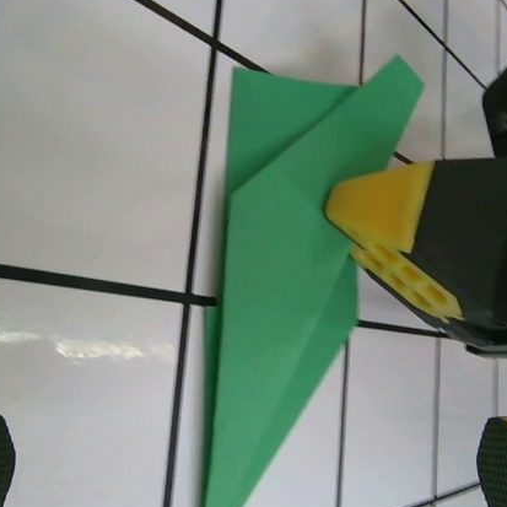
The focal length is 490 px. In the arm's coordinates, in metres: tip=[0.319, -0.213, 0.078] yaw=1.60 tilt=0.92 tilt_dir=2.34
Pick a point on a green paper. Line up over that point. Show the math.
Green paper: at (305, 136)
Going straight down, the gripper lands at: (79, 394)
Gap right in the image ≈ 0.089 m
Gap up in the image ≈ 0.098 m
Image right, in the arm's axes = (cos(yaw), sin(yaw)) = (cos(1.60), sin(1.60)) = (-0.029, 1.000)
Image up, in the arm's axes = (-sin(yaw), cos(yaw)) = (-1.000, -0.029)
Move = gap right × image right + gap up × image up = 0.089 × (-0.029, 1.000) + 0.098 × (-1.000, -0.029) = (-0.101, 0.086) m
New position = tip + move = (0.319, -0.213) + (-0.101, 0.086) = (0.218, -0.127) m
Length of the move = √((-0.101)² + 0.086²) = 0.133 m
Lined up before moving (within 0.02 m)? 0.133 ≥ 0.02, so no
